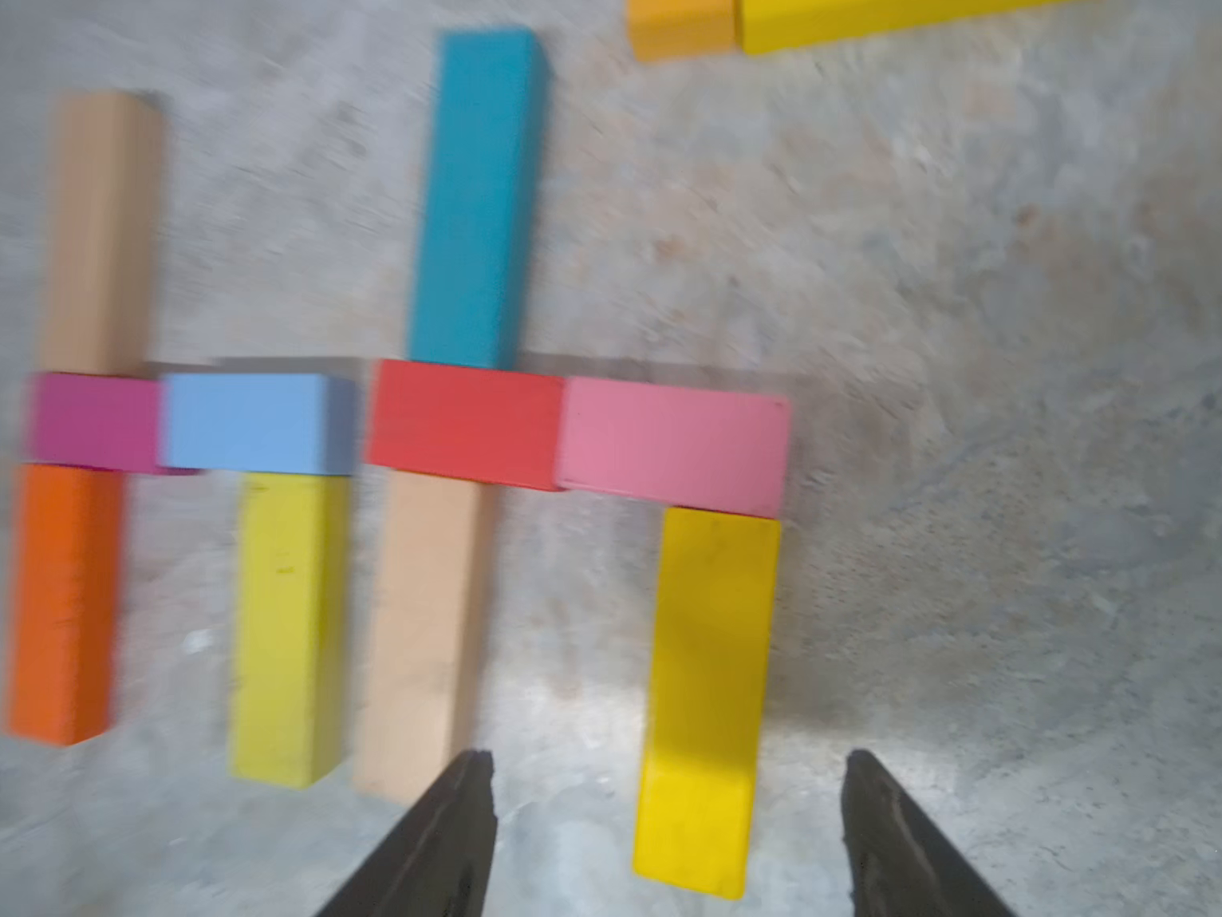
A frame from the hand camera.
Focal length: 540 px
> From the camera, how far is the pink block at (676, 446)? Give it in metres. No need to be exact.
That's 0.14 m.
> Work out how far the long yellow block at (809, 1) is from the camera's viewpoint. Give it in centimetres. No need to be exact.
The long yellow block at (809, 1) sits about 14 cm away.
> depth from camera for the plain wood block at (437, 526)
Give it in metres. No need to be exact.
Approximately 0.16 m.
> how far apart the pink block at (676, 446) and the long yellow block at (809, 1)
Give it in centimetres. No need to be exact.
Roughly 11 cm in a straight line.
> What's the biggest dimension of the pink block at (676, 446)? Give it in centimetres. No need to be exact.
About 6 cm.
